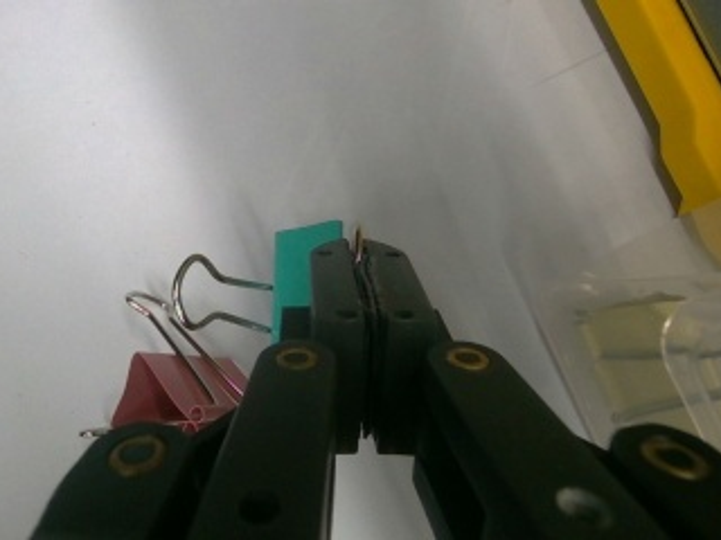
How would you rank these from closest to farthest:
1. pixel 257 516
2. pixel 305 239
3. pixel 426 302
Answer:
pixel 257 516, pixel 426 302, pixel 305 239

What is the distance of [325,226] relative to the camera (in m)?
0.14

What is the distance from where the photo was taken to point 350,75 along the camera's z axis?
0.549 feet

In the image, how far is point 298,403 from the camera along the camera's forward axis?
0.06 m

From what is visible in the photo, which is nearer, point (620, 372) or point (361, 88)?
point (620, 372)

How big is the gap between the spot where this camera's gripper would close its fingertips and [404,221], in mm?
62

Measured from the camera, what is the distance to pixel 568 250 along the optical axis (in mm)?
177

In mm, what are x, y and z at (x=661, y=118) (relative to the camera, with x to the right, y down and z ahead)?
(97, -50, 169)

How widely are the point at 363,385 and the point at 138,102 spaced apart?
0.13m

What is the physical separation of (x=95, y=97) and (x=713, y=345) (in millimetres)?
190

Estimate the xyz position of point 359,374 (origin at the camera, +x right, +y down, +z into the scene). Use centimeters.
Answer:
(0.0, 1.7, 8.2)

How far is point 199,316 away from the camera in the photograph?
156mm

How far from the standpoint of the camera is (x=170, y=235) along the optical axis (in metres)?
0.15

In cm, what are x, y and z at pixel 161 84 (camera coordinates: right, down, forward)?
(-6.6, -6.2, 15.7)

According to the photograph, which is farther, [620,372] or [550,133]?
[550,133]

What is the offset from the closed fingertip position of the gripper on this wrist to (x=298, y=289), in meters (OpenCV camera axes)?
(-0.013, -0.002, 0.004)

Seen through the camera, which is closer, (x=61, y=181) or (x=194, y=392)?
(x=194, y=392)

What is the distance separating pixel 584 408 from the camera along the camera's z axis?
17.5 cm

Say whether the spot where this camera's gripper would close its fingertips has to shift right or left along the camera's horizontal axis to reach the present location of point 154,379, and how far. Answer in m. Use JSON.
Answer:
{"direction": "left", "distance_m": 0.048}

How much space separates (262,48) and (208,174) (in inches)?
1.85

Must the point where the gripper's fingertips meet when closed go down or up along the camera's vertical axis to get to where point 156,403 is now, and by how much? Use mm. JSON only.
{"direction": "down", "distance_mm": 26}

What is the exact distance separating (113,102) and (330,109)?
0.236 feet

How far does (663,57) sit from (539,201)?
0.05m

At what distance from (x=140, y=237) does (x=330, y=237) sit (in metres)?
0.07

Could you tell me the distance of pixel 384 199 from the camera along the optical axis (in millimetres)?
168

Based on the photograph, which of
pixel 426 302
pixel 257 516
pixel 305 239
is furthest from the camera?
pixel 305 239

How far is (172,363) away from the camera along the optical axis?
125 millimetres
